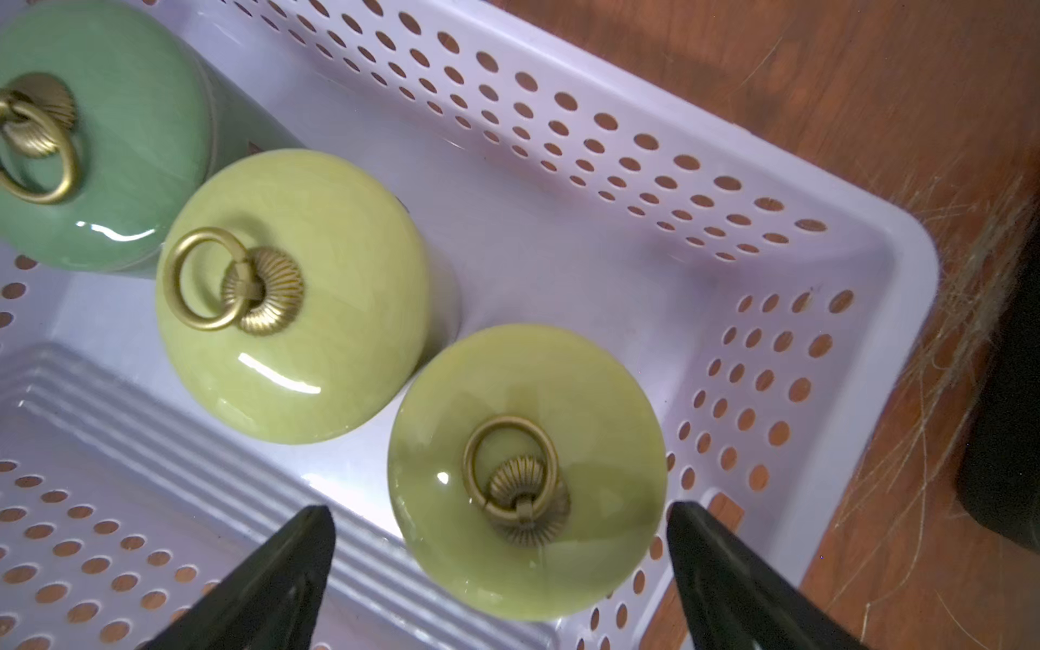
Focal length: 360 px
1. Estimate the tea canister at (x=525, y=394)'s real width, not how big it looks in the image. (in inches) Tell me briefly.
The span of the tea canister at (x=525, y=394) from edge to edge is 3.1 in.
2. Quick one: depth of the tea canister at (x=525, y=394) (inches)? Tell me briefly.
Looking through the camera, the tea canister at (x=525, y=394) is about 3.9 in away.
